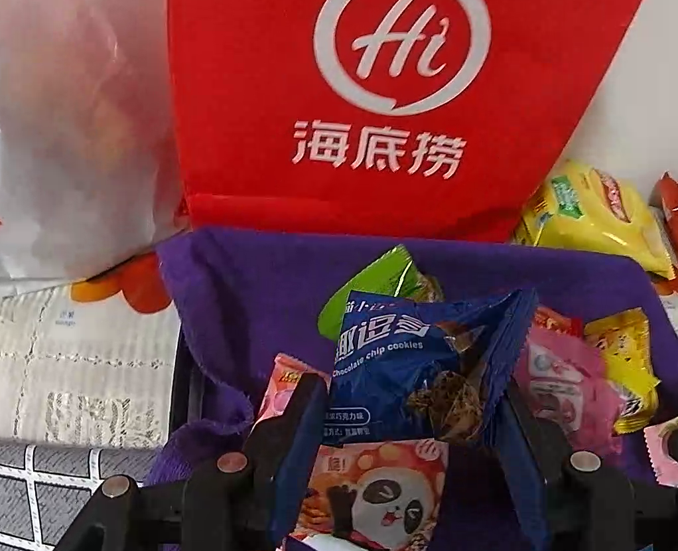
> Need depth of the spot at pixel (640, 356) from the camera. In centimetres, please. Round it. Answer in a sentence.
The spot at pixel (640, 356) sits 19 centimetres from the camera.
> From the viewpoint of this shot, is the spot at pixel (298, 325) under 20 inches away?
Yes.
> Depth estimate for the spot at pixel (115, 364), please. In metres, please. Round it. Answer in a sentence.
The range from the camera to the spot at pixel (115, 364) is 0.21 metres.
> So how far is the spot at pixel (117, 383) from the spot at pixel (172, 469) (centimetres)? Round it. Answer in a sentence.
The 3D distance between the spot at pixel (117, 383) and the spot at pixel (172, 469) comes to 9 centimetres.
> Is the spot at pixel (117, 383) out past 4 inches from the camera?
Yes.
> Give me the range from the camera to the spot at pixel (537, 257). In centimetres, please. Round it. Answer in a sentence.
The camera sees the spot at pixel (537, 257) at a depth of 26 centimetres.
